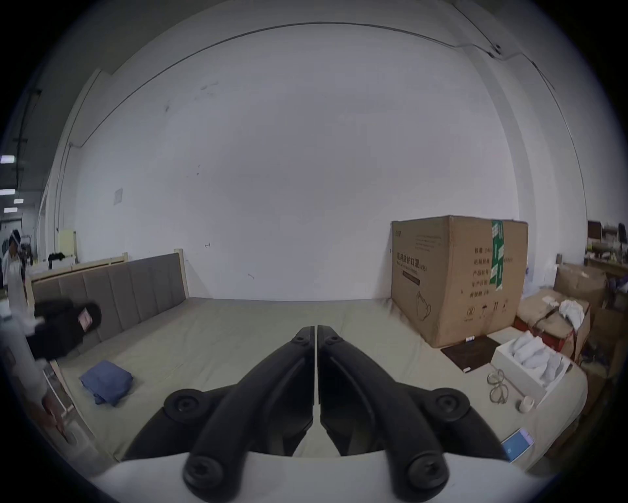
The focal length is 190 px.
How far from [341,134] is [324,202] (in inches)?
19.15

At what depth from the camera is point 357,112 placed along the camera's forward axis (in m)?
1.036

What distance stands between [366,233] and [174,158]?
1.660m

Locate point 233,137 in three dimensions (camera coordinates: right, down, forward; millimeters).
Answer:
(-591, -838, 1114)

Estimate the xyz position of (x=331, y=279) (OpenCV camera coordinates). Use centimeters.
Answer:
(11.4, 17.7, 117.4)

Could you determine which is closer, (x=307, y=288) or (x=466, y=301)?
(x=466, y=301)

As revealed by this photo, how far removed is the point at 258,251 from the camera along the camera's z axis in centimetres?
118.7

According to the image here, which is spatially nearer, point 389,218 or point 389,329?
point 389,329

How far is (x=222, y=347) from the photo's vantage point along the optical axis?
0.631 m

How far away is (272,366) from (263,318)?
3.112 feet

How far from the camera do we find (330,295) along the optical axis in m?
1.184

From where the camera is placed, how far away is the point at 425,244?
691 millimetres

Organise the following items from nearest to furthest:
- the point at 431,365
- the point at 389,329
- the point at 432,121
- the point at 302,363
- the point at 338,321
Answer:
the point at 302,363 < the point at 431,365 < the point at 389,329 < the point at 338,321 < the point at 432,121

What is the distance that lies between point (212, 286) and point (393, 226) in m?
1.329

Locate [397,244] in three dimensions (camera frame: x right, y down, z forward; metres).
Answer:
(0.498, -0.044, 1.036)

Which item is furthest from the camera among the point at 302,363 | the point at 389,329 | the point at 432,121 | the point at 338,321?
the point at 432,121

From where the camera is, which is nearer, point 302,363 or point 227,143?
point 302,363

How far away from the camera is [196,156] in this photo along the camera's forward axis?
3.754 feet

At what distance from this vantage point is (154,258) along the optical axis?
91.5 centimetres

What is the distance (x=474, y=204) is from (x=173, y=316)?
2.172m

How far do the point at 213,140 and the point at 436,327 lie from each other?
69.69 inches

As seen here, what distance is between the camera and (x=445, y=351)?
51.4cm

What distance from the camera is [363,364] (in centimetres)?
6.8
